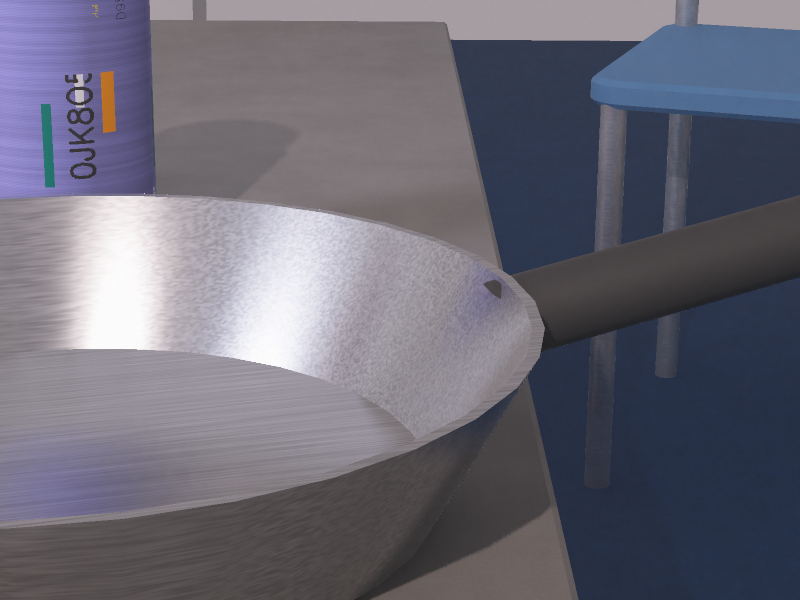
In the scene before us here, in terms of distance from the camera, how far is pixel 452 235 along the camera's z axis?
66.9 centimetres

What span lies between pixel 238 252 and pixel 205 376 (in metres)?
0.043

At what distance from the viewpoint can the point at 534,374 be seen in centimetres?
231.0

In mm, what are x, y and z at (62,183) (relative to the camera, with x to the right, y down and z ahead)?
(-112, -39, 583)

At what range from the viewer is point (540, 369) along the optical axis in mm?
2328

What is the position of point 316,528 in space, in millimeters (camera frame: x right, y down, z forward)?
(-16, 45, 345)

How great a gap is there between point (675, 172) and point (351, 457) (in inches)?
71.49

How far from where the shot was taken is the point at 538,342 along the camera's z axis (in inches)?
16.16

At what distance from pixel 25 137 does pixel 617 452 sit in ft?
5.075

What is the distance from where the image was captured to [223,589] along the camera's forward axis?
1.129 feet

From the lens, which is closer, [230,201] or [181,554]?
[181,554]

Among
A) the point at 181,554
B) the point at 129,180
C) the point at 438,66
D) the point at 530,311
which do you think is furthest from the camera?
the point at 438,66

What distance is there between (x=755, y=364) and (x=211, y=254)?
74.92 inches

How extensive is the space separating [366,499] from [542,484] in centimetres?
10.6

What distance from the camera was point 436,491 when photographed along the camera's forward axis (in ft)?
1.240

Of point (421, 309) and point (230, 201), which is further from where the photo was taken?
point (230, 201)

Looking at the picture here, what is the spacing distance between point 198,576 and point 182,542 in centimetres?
1.3

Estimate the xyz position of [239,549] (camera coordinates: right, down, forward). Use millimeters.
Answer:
(-31, 48, 336)

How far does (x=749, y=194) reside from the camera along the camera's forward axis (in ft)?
10.591

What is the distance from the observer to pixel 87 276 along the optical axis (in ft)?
1.741

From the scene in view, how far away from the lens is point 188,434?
1.518 ft

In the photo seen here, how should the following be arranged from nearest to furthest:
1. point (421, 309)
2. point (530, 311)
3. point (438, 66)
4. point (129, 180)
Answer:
point (530, 311)
point (421, 309)
point (129, 180)
point (438, 66)

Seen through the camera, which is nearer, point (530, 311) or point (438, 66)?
point (530, 311)
